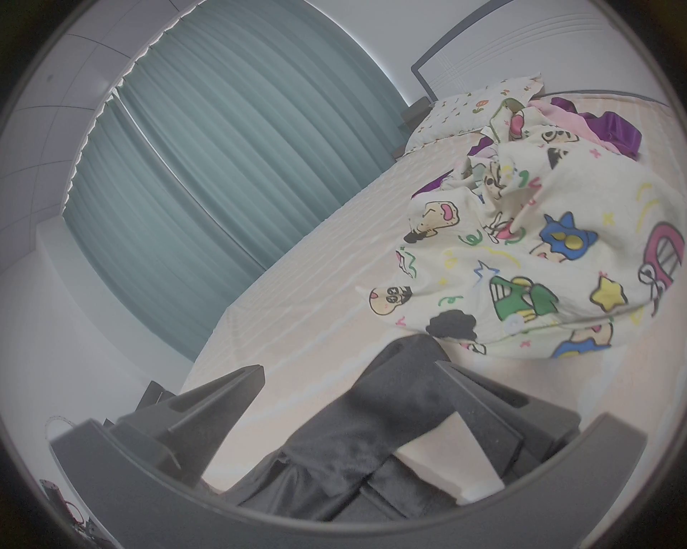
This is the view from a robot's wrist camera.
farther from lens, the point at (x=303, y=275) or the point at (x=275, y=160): The point at (x=275, y=160)
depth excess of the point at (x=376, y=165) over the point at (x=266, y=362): 95.5 centimetres
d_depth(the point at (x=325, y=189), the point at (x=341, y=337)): 104.0 centimetres
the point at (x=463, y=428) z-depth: 8.5 centimetres
